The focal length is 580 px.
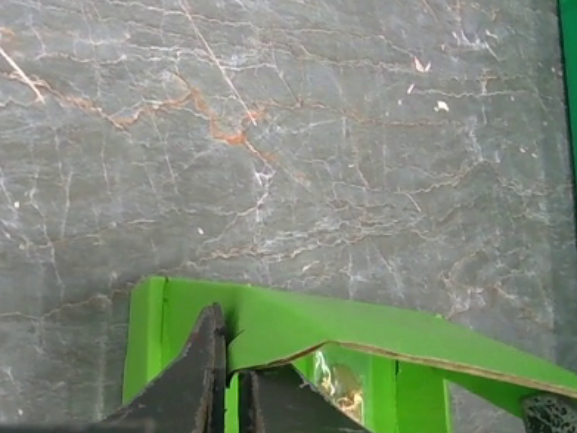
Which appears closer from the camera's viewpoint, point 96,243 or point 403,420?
point 96,243

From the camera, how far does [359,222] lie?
0.272 m

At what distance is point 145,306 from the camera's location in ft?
0.596

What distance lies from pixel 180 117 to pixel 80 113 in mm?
41

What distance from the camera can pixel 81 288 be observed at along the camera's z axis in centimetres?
19.6

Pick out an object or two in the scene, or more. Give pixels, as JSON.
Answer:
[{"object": "box", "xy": [351, 348]}]

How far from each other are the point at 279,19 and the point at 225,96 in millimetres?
55

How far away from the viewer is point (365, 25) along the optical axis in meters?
0.309

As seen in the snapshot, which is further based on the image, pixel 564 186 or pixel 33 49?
pixel 564 186

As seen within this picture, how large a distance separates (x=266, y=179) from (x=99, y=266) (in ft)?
0.271

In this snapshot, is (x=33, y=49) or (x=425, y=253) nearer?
(x=33, y=49)

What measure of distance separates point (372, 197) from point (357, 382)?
0.092 metres

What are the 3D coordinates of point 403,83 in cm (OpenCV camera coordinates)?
(6.0, -6.9, 31.4)

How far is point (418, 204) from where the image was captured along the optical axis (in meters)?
0.296

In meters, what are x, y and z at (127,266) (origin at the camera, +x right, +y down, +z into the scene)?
(-0.059, 0.018, 0.207)

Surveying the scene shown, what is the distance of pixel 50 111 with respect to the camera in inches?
8.18

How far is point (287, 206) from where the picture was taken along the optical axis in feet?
0.829

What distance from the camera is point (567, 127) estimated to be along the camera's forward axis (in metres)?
0.386
